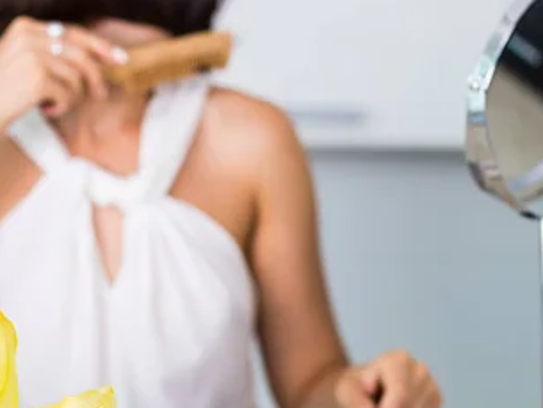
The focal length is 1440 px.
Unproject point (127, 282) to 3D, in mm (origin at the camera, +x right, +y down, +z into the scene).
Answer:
(-165, 90, 1650)

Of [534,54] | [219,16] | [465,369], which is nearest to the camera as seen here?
[534,54]

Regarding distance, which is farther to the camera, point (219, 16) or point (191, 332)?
point (219, 16)

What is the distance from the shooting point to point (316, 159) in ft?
9.26

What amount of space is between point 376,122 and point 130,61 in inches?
38.8

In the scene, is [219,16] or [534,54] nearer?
[534,54]

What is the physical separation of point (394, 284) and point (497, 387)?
0.31 metres

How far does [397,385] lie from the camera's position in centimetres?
125

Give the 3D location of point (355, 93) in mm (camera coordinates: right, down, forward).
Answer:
(145, -191, 2501)

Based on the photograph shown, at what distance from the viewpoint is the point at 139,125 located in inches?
69.2

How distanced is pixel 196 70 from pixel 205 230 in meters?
0.20

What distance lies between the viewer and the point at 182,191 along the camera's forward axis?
174cm

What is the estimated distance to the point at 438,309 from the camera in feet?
9.69

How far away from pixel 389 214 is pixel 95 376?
4.50ft

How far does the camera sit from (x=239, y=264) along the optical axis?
1707mm

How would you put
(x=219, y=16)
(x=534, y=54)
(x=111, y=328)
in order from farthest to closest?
(x=219, y=16)
(x=111, y=328)
(x=534, y=54)

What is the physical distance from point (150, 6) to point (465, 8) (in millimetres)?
963

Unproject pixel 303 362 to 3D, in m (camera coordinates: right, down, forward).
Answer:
(0.04, 0.19, 1.75)

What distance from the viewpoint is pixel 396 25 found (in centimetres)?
255

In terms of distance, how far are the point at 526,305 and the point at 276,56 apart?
887 millimetres

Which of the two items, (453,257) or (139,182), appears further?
(453,257)

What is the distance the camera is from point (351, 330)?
2872mm

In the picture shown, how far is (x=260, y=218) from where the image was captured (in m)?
1.81
